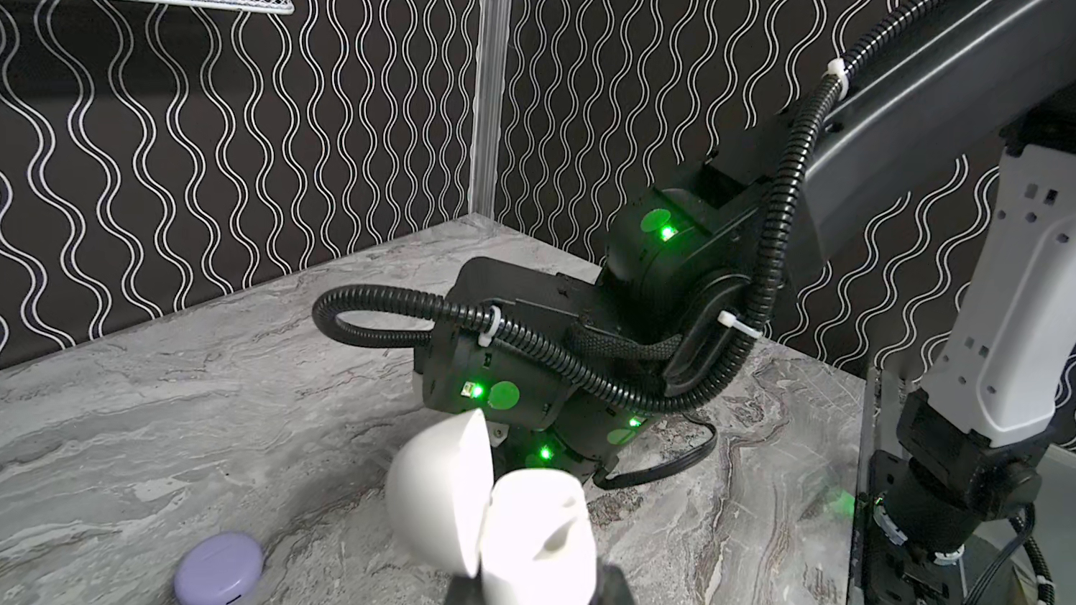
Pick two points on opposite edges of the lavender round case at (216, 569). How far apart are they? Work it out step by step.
Physical span ≈ 4.7 cm
Edges: (199, 543), (236, 600)
Span in pixels = sqrt((236 - 199)^2 + (600 - 543)^2) = 68 px
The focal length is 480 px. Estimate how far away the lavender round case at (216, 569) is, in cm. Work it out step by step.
Distance from the camera = focal length * physical span / span in pixels = 480 * 4.7 / 68 = 33.2 cm
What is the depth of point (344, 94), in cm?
68.6
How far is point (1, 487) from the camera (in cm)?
36.0
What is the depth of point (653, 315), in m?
0.219
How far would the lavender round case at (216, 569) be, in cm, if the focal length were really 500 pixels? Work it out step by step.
Distance from the camera = focal length * physical span / span in pixels = 500 * 4.7 / 68 = 34.6 cm
